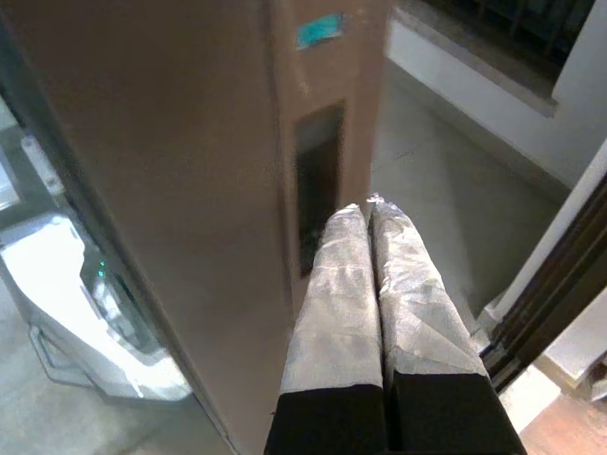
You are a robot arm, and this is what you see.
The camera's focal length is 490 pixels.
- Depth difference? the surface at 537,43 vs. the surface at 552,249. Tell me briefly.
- 1.9 ft, approximately.
